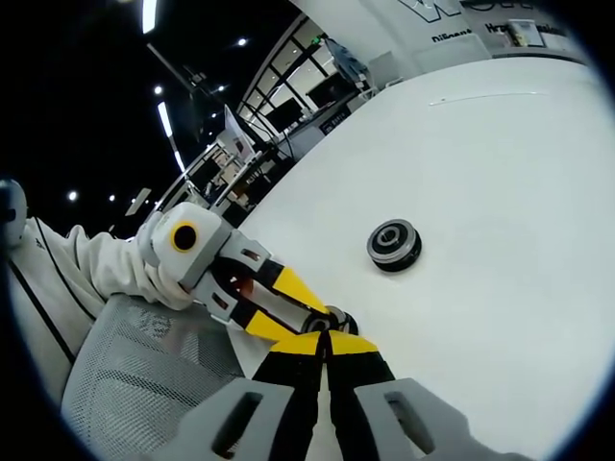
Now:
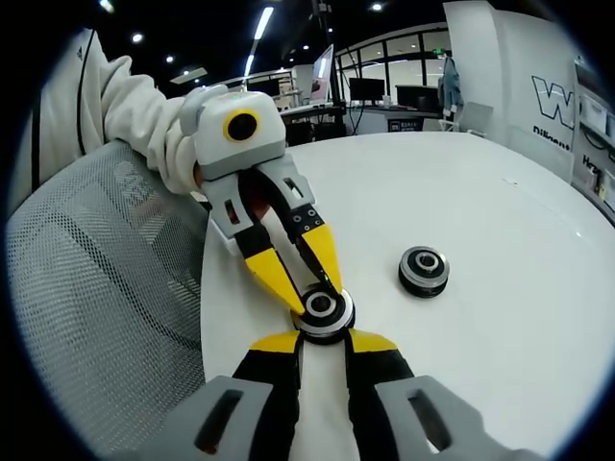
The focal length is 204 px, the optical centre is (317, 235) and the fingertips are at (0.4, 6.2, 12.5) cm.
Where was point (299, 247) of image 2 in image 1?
[281, 296]
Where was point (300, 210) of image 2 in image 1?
[263, 269]
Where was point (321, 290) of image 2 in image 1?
[315, 318]
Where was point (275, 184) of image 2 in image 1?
[237, 260]
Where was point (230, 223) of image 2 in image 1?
[222, 310]
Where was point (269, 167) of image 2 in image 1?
[227, 249]
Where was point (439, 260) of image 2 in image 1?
[400, 227]
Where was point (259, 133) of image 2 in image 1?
[200, 232]
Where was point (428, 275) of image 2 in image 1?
[396, 246]
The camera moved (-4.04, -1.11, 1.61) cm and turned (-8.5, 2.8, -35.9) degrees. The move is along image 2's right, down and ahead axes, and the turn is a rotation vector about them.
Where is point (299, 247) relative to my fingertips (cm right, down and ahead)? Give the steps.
In image 1: (281, 296)
Lens distortion: small
With the camera's turn undone = (281, 296) rotated by (8.5, -2.8, 35.9) degrees = (252, 232)
Parallax in x = 252 - 299 = -47 px
Pixels from centre = 252 - 317 = -65 px
Depth = (focal length · move right - pixels from centre · move ahead) / parallax = (204 · (-4.04) - (-65) · 1.61) / (-47) = (-824.16 - (-104.65)) / (-47) = -719.51 / (-47) = 15.3 cm
Right of the camera = (x - centre x) · depth / focal length = (299 - 317) · 15.3 / 204 = -1.4 cm
Down from the camera = (y - centre y) · depth / focal length = (247 - 235) · 15.3 / 204 = 0.9 cm
Offset = (right, down, depth) - fingertips = (-1.4, 0.9, 15.3) - (0.4, 6.2, 12.5) = (-1.8, -5.3, 2.8) cm
Between the fingers? no
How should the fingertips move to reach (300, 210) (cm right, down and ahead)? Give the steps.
In image 1: (263, 269)
Lens distortion: small
With the camera's turn undone = (263, 269) rotated by (8.5, -2.8, 35.9) degrees = (252, 199)
Parallax in x = 252 - 300 = -48 px
Pixels from centre = 252 - 317 = -65 px
Depth = (focal length · move right - pixels from centre · move ahead) / parallax = (204 · (-4.04) - (-65) · 1.61) / (-48) = (-824.16 - (-104.65)) / (-48) = -719.51 / (-48) = 15.0 cm
Right of the camera = (x - centre x) · depth / focal length = (300 - 317) · 15.0 / 204 = -1.2 cm
Down from the camera = (y - centre y) · depth / focal length = (210 - 235) · 15.0 / 204 = -1.8 cm
Offset = (right, down, depth) - fingertips = (-1.2, -1.8, 15.0) - (0.4, 6.2, 12.5) = (-1.6, -8.0, 2.5) cm
Between the fingers? no
